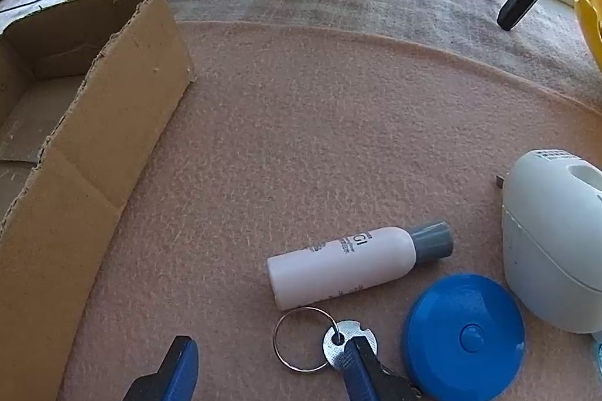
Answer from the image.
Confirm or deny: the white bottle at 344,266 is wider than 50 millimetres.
Nope.
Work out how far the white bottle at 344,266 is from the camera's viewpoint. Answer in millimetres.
124 millimetres.
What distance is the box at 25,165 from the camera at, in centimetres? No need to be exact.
19 centimetres.
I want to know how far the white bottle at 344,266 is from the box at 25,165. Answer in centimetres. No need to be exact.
20 centimetres.
